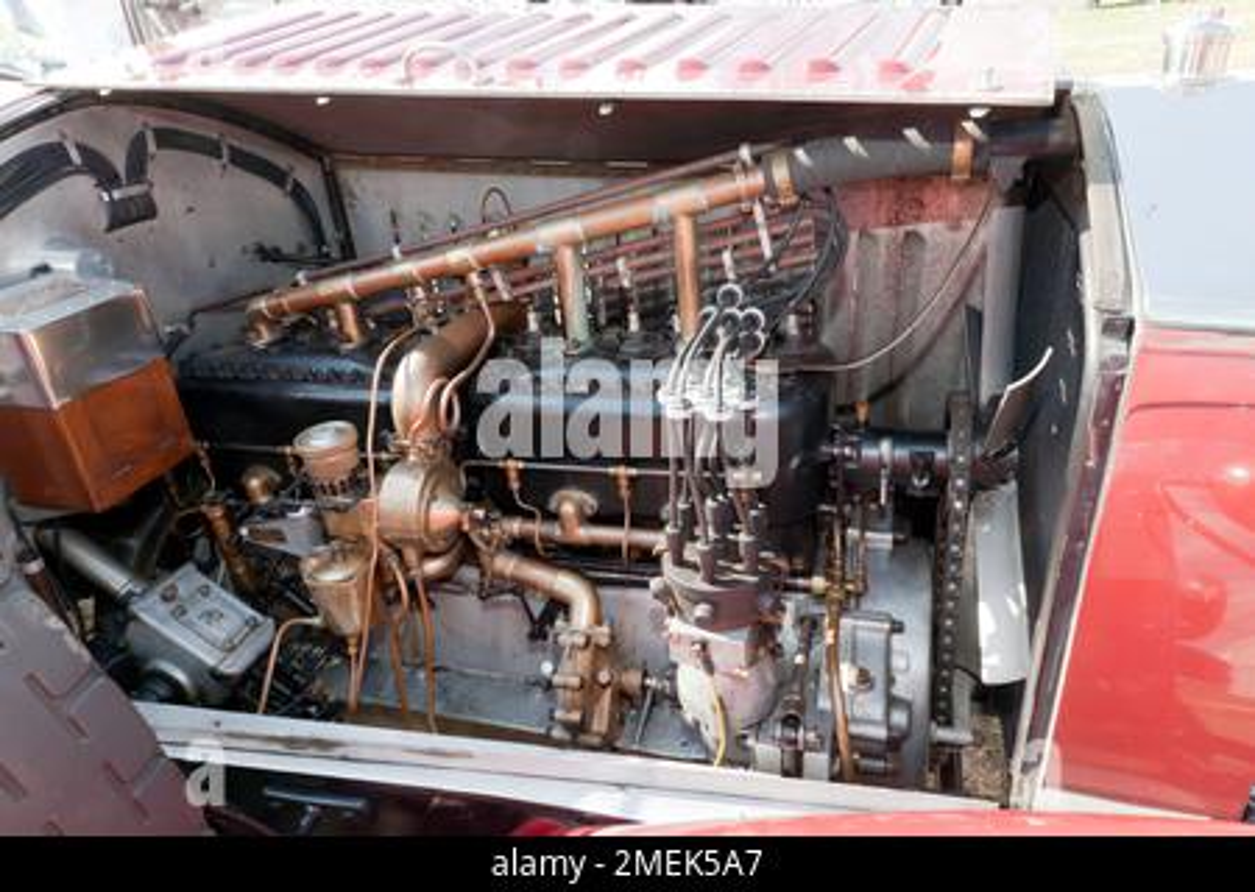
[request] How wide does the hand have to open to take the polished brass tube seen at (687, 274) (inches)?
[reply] approximately 1.1 inches
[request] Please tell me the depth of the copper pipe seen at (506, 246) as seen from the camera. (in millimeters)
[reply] approximately 1488 millimeters
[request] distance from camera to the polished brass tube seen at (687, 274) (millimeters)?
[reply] approximately 1426 millimeters
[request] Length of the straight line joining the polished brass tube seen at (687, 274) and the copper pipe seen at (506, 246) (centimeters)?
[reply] approximately 23.9 centimeters
